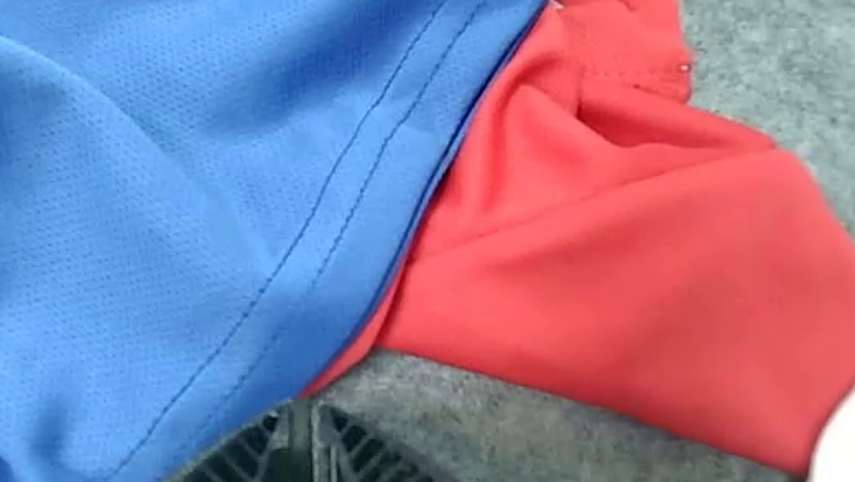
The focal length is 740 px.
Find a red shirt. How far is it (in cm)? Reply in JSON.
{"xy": [617, 278], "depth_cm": 13.8}
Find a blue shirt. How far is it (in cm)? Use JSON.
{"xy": [76, 147], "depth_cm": 13.3}
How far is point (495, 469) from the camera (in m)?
0.15
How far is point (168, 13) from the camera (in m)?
0.15
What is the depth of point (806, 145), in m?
0.18
